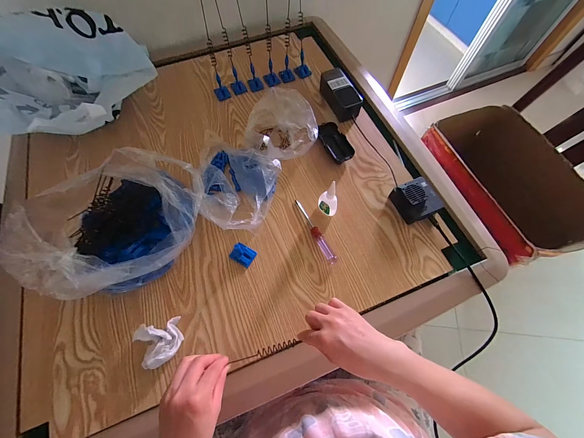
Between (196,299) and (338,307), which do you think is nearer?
(338,307)

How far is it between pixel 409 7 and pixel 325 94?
2.654 ft

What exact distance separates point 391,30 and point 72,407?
1.59 metres

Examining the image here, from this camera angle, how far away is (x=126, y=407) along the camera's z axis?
38.9cm

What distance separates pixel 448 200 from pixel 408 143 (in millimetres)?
161

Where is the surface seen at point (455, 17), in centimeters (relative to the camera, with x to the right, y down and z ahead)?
(126.0, -155.6, 191.4)

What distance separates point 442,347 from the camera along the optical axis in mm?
1159

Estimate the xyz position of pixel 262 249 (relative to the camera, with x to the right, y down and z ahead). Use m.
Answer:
(-0.058, 0.059, 0.491)

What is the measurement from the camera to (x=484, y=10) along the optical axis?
174.4cm

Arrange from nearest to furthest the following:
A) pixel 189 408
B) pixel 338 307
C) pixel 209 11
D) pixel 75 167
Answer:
pixel 189 408, pixel 338 307, pixel 209 11, pixel 75 167

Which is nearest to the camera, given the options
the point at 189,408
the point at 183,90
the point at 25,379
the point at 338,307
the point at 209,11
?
the point at 189,408

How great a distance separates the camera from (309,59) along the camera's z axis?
0.73 m

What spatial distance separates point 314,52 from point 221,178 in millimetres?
522

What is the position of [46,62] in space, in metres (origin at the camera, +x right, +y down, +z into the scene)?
(-0.545, -0.346, 0.549)

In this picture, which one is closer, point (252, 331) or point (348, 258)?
point (252, 331)

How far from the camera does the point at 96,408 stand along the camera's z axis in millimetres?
386

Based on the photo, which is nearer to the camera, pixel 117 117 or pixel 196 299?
pixel 196 299

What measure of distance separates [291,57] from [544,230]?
35.00 inches

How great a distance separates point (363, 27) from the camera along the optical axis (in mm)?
1151

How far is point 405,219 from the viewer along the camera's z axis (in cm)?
50.8

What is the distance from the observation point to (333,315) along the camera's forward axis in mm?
344

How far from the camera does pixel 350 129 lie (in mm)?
611

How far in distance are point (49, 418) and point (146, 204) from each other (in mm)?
368
